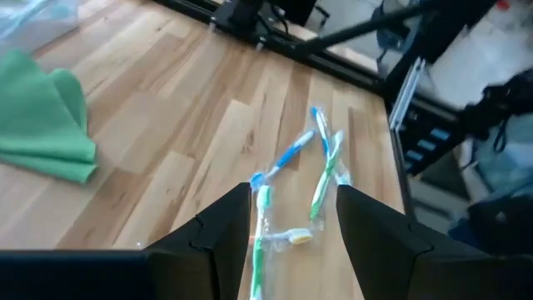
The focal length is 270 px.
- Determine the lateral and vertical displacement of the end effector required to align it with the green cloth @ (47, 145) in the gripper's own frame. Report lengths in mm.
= 251 left, 37 down
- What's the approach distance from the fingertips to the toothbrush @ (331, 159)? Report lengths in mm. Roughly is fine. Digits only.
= 311
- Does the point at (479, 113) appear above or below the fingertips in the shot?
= Above.
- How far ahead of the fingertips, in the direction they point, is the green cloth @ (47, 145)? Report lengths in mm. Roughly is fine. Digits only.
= 178
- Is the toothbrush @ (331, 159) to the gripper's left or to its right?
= right
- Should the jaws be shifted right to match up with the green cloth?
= No.
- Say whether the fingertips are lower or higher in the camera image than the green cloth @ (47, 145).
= Lower.
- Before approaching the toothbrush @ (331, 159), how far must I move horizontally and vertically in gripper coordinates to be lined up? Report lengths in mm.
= 92 right, 105 down
